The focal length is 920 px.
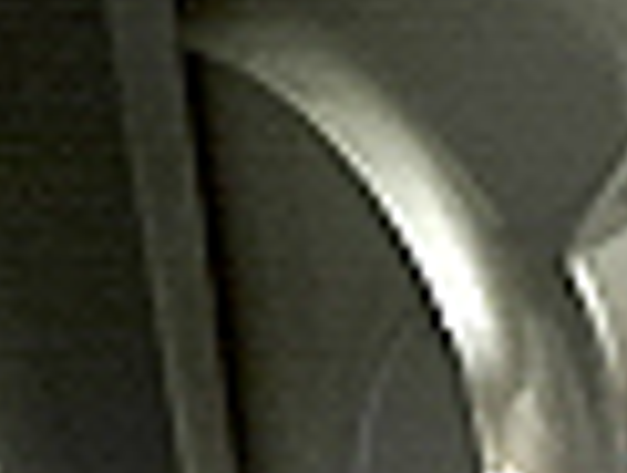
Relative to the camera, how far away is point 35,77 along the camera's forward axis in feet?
0.415

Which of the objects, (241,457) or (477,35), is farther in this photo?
(241,457)

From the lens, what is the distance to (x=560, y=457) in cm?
12.2

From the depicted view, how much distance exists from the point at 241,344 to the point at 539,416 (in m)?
0.051

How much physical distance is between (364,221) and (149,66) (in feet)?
0.117

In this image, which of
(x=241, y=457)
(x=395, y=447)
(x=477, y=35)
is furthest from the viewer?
(x=241, y=457)

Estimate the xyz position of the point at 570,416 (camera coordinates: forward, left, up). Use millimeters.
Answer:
(118, -31, -22)

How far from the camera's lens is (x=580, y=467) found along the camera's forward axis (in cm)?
12.1

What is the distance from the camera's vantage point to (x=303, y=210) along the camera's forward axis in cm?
12.7

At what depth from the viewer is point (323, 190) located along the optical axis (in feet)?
0.401

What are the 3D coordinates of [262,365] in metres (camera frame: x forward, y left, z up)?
(0.149, 0.009, -0.021)

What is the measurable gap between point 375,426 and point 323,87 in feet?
0.161

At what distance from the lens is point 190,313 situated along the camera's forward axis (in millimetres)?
140

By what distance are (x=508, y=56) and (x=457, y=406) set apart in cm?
4.4

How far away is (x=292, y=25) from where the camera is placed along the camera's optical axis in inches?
4.85

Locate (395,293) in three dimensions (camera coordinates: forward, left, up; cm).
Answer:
(12.0, -1.0, -0.7)

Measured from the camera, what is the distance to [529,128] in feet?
0.347

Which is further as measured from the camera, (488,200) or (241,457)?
(241,457)

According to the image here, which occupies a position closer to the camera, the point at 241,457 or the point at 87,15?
the point at 87,15

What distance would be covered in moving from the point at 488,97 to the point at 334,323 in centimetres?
4.1

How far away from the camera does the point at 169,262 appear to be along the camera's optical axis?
135 millimetres

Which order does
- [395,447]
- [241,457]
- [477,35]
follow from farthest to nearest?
[241,457]
[395,447]
[477,35]
